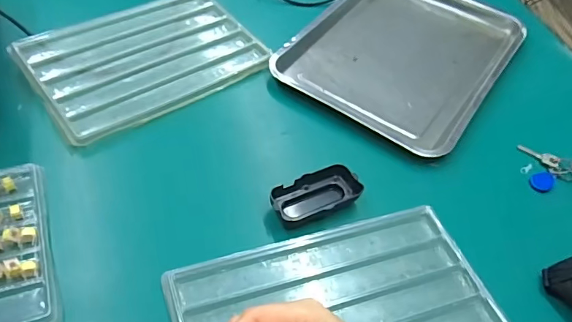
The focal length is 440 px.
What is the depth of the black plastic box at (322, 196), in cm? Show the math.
Opposite edges: (274, 211), (357, 177)
True size ≈ 10.7 cm
Apparent size = √((357 - 274)² + (211 - 177)²) = 90 px
Depth = focal length · true size / apparent size = 440 · 10.7 / 90 = 52.3 cm
